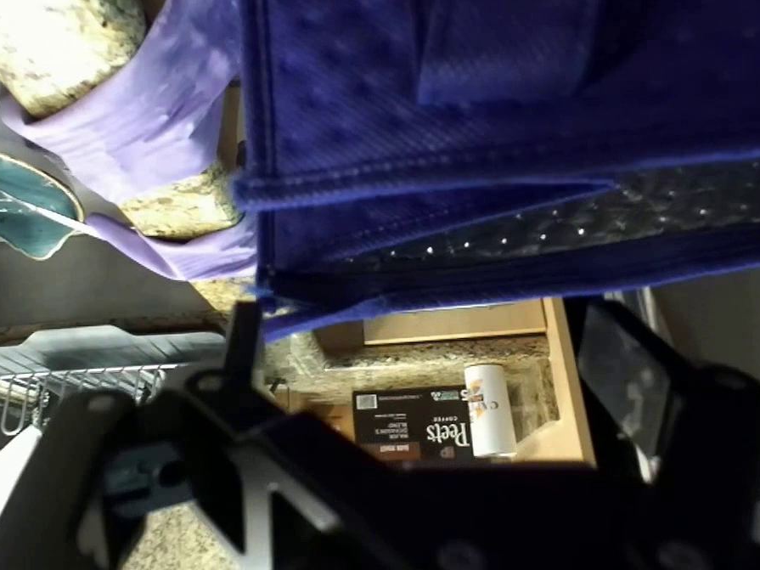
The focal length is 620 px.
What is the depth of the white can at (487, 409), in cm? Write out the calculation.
Actual size ≈ 6.9 cm
Edges: (469, 412), (510, 407)
Size in pixels = √((510 - 469)² + (412 - 407)²) = 41 px
Distance = focal length × actual size / size in pixels = 620 × 6.9 / 41 = 104.3 cm
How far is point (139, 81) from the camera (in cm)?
35.5
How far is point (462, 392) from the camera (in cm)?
117.2
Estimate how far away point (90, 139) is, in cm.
38.7
